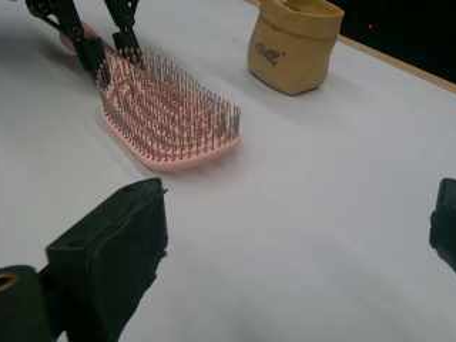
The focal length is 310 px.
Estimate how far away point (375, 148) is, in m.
0.260
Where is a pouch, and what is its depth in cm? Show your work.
Pixel: (294, 47)
Edges: (253, 32), (330, 54)
Size in the image = √((330 − 253)² + (54 − 32)²) = 80 px
Real size ≈ 7.7 cm
Depth = focal length × real size / size in the image = 310 × 7.7 / 80 = 29.8 cm
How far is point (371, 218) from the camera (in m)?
0.198
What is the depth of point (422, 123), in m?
0.309
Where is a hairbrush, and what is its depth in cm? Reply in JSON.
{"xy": [164, 116], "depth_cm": 21.3}
